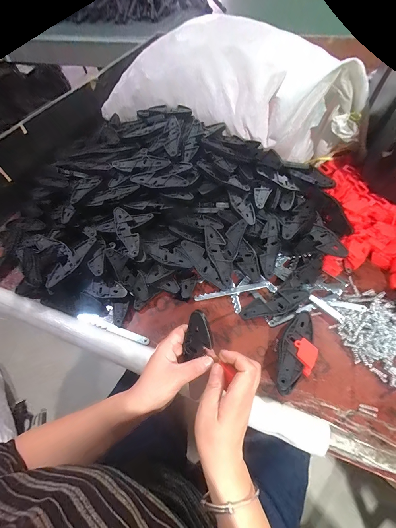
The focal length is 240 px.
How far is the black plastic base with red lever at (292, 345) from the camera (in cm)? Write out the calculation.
Edge pixels: (296, 314), (292, 389)
Physical span ≈ 12.3 cm
Apparent span = sqrt((296 - 292)^2 + (389 - 314)^2) = 75 px
Distance from the camera = focal length * physical span / apparent span = 240 * 12.3 / 75 = 39.4 cm
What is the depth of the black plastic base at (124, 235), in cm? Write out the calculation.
Edge pixels: (117, 207), (136, 257)
Physical span ≈ 10.6 cm
Apparent span = sqrt((136 - 117)^2 + (257 - 207)^2) = 53 px
Distance from the camera = focal length * physical span / apparent span = 240 * 10.6 / 53 = 48.0 cm
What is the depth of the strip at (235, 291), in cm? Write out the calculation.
Edge pixels: (194, 297), (276, 287)
Physical span ≈ 16.2 cm
Apparent span = sqrt((276 - 194)^2 + (297 - 287)^2) = 83 px
Distance from the camera = focal length * physical span / apparent span = 240 * 16.2 / 83 = 46.8 cm
